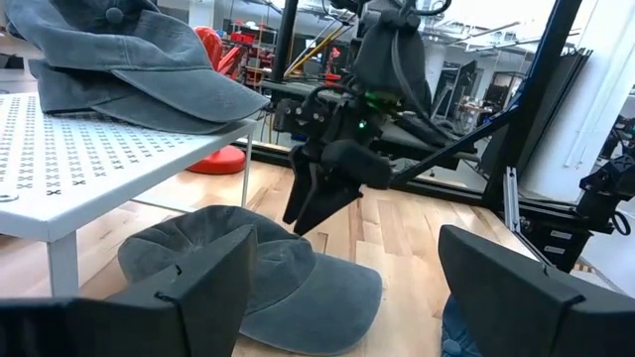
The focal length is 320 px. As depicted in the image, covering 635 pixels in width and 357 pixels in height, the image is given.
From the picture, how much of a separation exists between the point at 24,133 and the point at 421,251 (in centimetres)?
48.8

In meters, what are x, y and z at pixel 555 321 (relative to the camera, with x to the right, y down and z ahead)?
(0.045, 0.027, 0.060)

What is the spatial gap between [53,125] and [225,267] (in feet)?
0.94

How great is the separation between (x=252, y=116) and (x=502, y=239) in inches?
19.58

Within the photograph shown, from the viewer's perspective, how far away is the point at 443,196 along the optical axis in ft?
2.44

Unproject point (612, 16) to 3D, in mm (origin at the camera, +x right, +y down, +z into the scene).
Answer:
(2588, -1458, 2822)

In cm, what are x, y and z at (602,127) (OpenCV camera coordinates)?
(258.3, -49.0, 290.3)

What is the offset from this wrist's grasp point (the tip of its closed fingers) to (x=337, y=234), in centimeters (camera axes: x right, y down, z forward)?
(1.8, 6.6, 40.2)

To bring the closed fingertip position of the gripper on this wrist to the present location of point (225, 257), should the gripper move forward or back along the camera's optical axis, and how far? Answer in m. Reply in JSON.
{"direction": "back", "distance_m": 0.030}

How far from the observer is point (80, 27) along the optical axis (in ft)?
1.03

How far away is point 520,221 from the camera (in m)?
0.69

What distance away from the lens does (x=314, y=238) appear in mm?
490

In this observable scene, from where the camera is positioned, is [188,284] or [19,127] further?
[19,127]

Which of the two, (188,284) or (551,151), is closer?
(188,284)

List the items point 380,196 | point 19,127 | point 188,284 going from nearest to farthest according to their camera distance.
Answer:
point 188,284 < point 19,127 < point 380,196

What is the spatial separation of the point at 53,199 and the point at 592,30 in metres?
4.12

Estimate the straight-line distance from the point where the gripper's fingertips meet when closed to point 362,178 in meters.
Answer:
0.19

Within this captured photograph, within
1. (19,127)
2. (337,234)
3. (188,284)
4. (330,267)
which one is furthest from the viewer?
(337,234)

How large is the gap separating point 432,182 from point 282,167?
1.184 feet

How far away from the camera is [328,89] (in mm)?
326

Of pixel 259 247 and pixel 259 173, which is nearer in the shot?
pixel 259 247

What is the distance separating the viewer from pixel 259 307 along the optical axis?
0.960ft

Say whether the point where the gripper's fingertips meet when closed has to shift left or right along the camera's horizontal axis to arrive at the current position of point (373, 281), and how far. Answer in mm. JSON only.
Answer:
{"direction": "right", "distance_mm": 47}

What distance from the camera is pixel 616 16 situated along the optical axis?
280.0 cm

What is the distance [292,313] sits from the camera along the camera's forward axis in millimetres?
295

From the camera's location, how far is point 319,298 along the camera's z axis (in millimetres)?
308

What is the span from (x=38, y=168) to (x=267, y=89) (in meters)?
0.94
